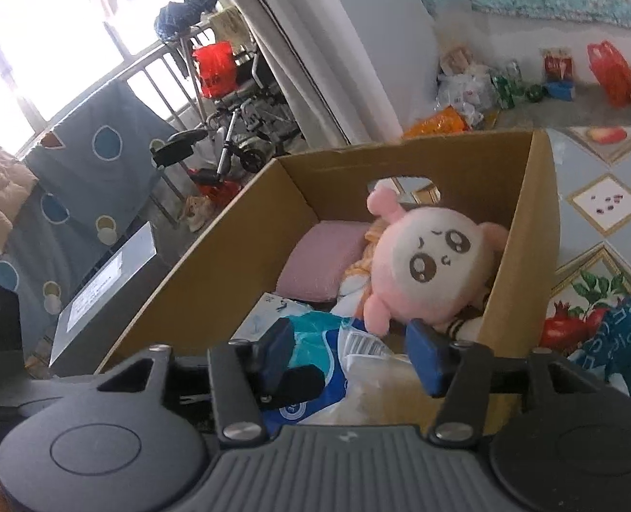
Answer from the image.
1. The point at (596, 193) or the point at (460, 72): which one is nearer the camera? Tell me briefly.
The point at (596, 193).
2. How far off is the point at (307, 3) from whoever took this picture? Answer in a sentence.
I'd say 47.6 inches.
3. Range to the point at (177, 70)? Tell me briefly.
Close to 86.5 inches.
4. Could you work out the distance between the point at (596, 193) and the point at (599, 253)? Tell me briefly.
approx 3.3 inches
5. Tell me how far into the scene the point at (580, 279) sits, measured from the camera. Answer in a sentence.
It's about 9.5 inches away.
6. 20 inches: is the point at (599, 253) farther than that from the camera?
no
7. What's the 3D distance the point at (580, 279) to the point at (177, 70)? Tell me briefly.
Roughly 105.0 inches in a straight line.
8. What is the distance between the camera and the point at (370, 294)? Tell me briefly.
Looks like 12.0 inches.
